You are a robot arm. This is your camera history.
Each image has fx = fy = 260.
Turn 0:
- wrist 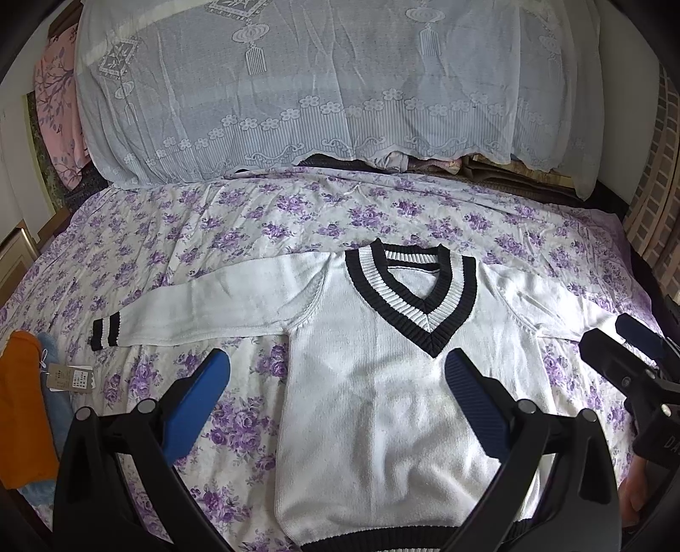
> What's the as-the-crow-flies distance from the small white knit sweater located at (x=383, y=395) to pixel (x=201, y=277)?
31.5 cm.
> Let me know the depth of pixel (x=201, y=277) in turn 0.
37.5 cm.
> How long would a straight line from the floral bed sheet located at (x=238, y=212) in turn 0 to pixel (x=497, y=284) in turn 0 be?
51.3 cm.
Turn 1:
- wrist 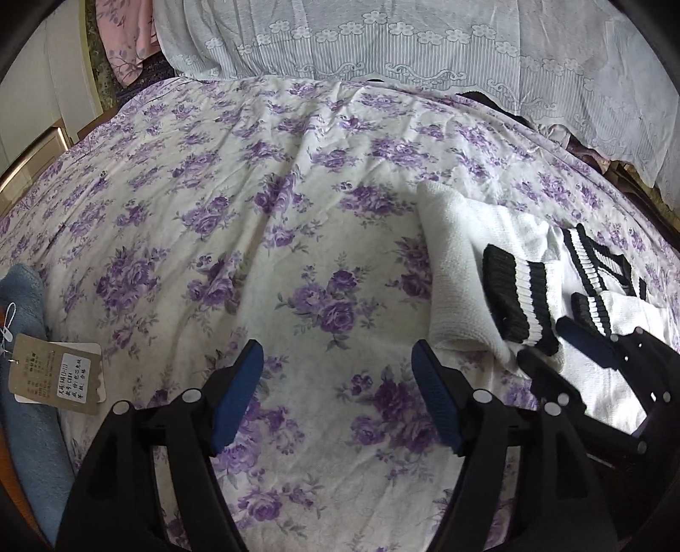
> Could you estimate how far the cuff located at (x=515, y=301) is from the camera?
13.0 cm.
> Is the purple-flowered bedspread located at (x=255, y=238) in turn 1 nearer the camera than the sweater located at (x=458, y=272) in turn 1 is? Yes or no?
No.
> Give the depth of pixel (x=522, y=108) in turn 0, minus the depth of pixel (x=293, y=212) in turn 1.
25.4 cm.
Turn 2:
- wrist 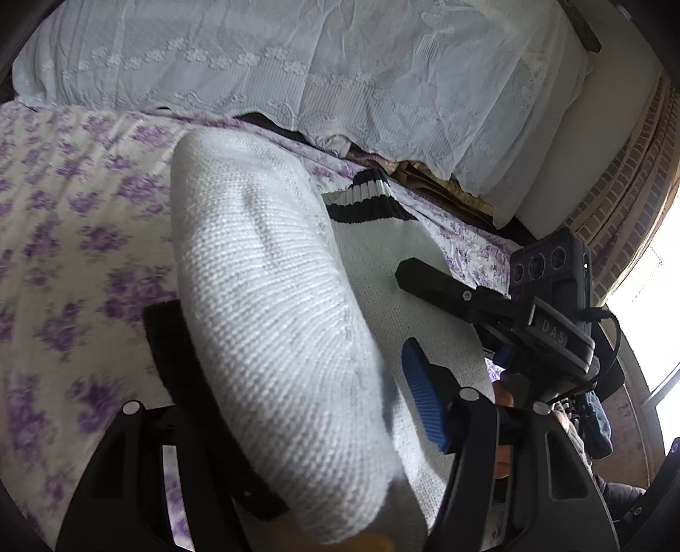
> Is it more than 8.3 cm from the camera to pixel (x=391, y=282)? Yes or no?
Yes.
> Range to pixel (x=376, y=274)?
14.8 cm.
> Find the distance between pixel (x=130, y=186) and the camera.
24.5 cm.
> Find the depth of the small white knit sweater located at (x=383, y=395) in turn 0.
25.2 cm.
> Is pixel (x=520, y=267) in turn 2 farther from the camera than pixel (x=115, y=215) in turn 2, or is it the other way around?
Pixel (x=115, y=215) in turn 2.
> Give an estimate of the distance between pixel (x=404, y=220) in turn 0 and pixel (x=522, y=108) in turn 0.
49.3 cm.
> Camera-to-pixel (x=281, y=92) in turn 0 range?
54.6 cm.
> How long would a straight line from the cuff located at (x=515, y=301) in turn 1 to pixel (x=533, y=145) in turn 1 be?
39.9 cm.
